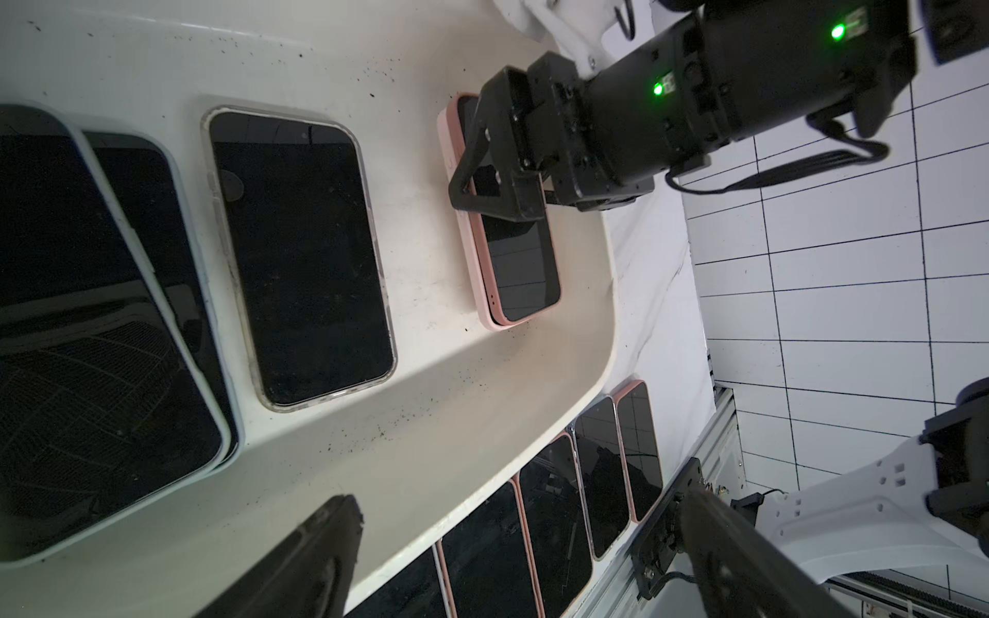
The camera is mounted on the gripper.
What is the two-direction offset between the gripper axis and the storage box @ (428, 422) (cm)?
left: 5.7 cm, down: 9.4 cm
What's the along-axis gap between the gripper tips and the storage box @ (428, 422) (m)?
0.127 m
